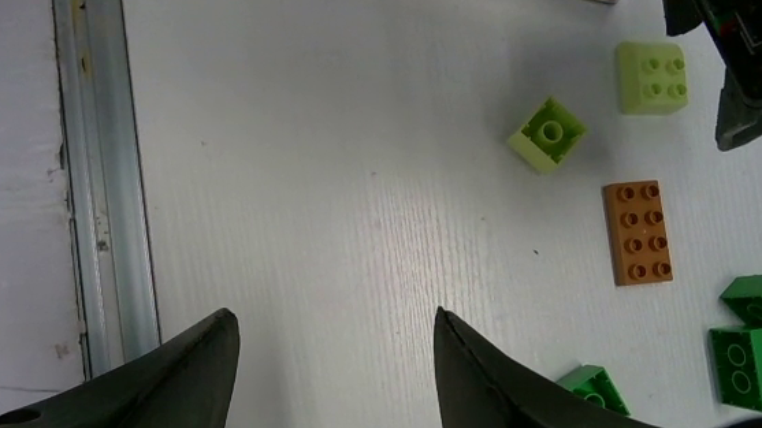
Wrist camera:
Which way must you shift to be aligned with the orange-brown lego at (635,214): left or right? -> The orange-brown lego at (635,214)? right.
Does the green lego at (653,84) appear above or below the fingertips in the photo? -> In the photo, the green lego at (653,84) is above the fingertips.
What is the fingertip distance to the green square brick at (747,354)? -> Something like 29 centimeters.
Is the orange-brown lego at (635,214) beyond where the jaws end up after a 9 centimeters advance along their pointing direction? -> Yes
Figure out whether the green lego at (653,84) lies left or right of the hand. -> Pretty sure it's right.
